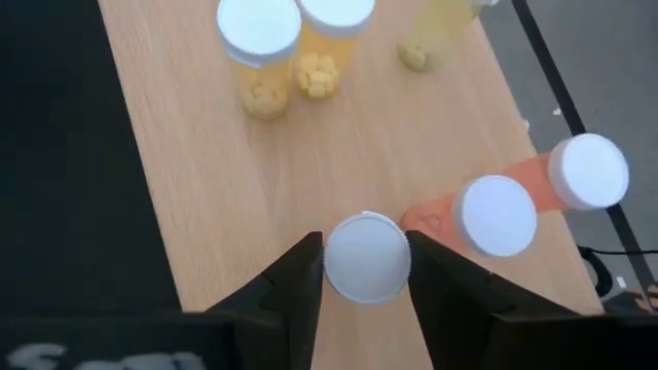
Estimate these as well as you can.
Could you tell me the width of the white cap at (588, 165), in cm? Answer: about 2.7 centimetres
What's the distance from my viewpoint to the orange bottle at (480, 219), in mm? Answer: about 105 millimetres
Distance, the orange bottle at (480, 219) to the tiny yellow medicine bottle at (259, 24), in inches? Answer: about 3.7 inches
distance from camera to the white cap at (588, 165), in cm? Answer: about 11.5 centimetres
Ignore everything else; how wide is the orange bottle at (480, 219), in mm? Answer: about 21 millimetres
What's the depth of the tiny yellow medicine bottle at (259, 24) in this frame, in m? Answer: about 0.106 metres
